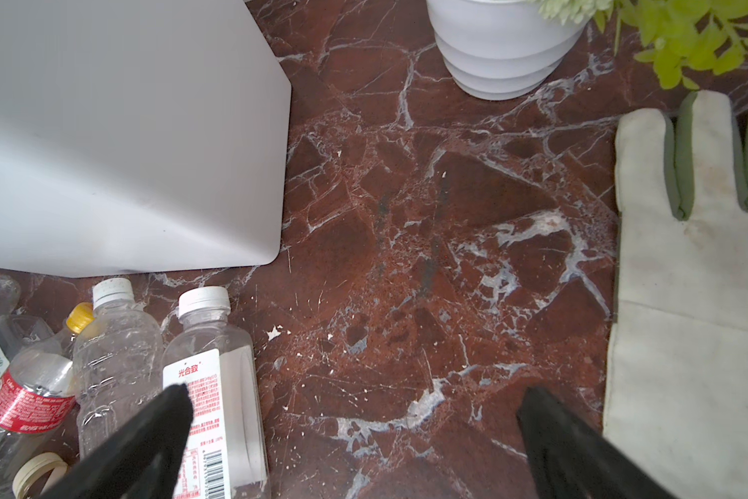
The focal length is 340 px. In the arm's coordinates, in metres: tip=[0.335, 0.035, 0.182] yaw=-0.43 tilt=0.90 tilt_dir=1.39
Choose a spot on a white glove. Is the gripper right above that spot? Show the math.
White glove: pixel (723, 296)
Going straight down, the gripper lands at: (419, 373)
Gap right in the picture: about 0.187 m
Gap up in the picture: about 0.040 m
Picture right, in the arm's axes = (cos(yaw), sin(yaw)) = (cos(-0.43), sin(-0.43)) = (0.909, -0.417)
Picture up, in the arm's axes = (-sin(yaw), cos(yaw)) = (0.417, 0.909)
Move = gap right * picture right + gap up * picture up = 0.187 * (0.909, -0.417) + 0.040 * (0.417, 0.909) = (0.187, -0.042) m
New position = tip + move = (0.335, 0.035) + (0.187, -0.042) = (0.522, -0.007) m
Length of the move = sqrt(0.187^2 + (-0.042)^2) = 0.192 m
Lined up (within 0.02 m)? 0.192 >= 0.02, so no
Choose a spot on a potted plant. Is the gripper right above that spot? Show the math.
Potted plant: pixel (491, 25)
Going straight down, the gripper lands at: (419, 373)
Gap right in the picture: about 0.073 m
Gap up in the picture: about 0.188 m
Picture right, in the arm's axes = (cos(yaw), sin(yaw)) = (cos(-0.43), sin(-0.43)) = (0.909, -0.417)
Picture up, in the arm's axes = (-sin(yaw), cos(yaw)) = (0.417, 0.909)
Move = gap right * picture right + gap up * picture up = 0.073 * (0.909, -0.417) + 0.188 * (0.417, 0.909) = (0.145, 0.140) m
New position = tip + move = (0.335, 0.035) + (0.145, 0.140) = (0.480, 0.175) m
Length of the move = sqrt(0.145^2 + 0.140^2) = 0.202 m
Lined up (within 0.02 m)? 0.202 >= 0.02, so no
